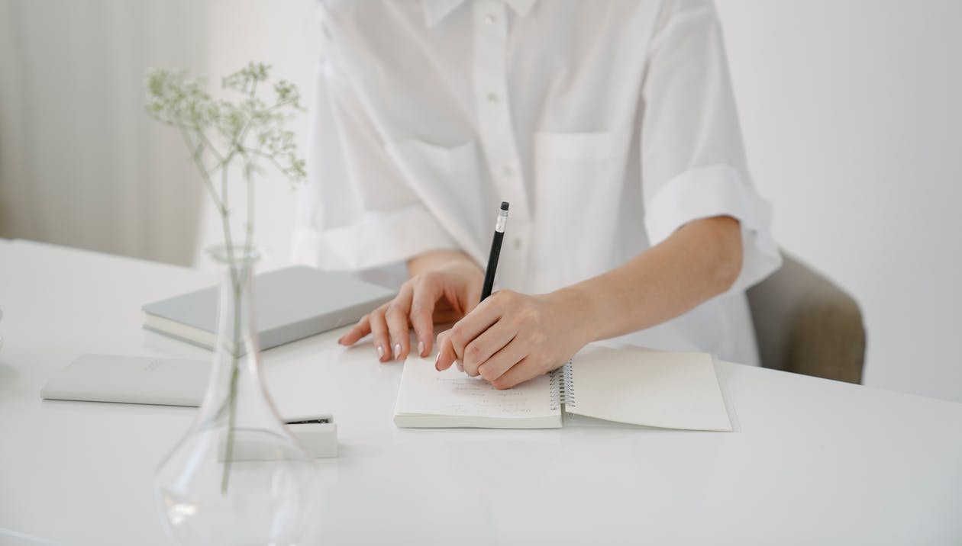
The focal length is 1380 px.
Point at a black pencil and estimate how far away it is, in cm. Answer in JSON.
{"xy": [495, 251], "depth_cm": 116.0}
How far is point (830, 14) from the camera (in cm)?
196.0
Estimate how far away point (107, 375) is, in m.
1.078
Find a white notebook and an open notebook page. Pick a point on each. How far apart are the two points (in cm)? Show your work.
White notebook: pixel (570, 392), depth ≈ 107.1 cm
Open notebook page: pixel (469, 401), depth ≈ 105.7 cm
Offset across the image ≈ 7.8 cm
Depth offset = 107.1 - 105.7 = 1.4 cm
Distance = √(offset across the image² + depth offset²) = √(7.8² + 1.4²) = 7.9 cm
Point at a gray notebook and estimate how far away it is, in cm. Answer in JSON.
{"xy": [272, 308], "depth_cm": 121.9}
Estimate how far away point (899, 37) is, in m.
1.908
